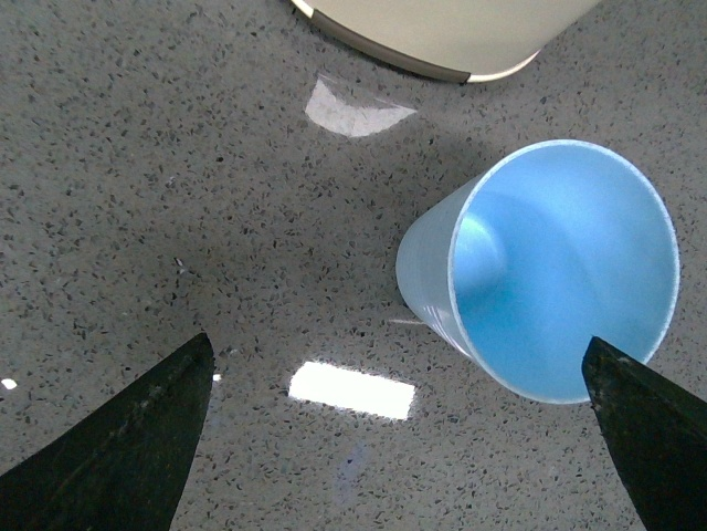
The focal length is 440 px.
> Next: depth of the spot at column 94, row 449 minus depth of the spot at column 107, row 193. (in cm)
-11.1 centimetres
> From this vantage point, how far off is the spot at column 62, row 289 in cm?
17.3 centimetres
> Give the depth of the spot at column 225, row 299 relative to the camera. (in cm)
18.7 centimetres
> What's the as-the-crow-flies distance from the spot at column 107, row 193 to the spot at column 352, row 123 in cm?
10.7 centimetres
